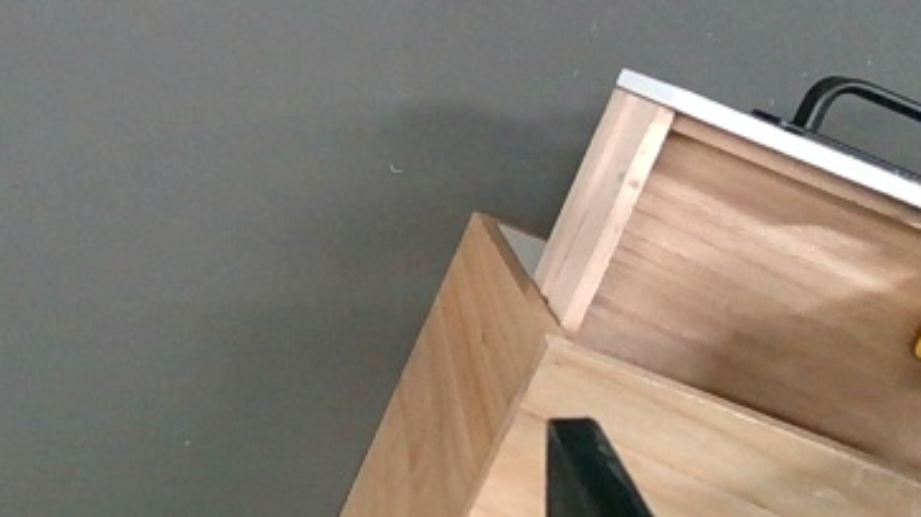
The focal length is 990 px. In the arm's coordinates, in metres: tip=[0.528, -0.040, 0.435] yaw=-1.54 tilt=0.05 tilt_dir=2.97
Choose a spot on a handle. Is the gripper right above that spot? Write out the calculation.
Handle: at (815, 115)
Going straight down, the gripper lands at: (316, 114)
Offset right in the image ≈ 0.229 m
Offset up in the image ≈ 0.018 m
Image right, in the arm's axes = (cos(yaw), sin(yaw)) = (cos(-1.54), sin(-1.54)) = (0.031, -1.000)
Image up, in the arm's axes = (-sin(yaw), cos(yaw)) = (1.000, 0.031)
Move = offset right * image right + offset up * image up = 0.229 * (0.031, -1.000) + 0.018 * (1.000, 0.031) = (0.025, -0.228) m
Target = tip + move = (0.528, -0.040) + (0.025, -0.228) = (0.553, -0.268) m
Length of the move = sqrt(0.025^2 + (-0.228)^2) = 0.229 m
Lined up (within 0.02 m)? 0.229 >= 0.02, so no
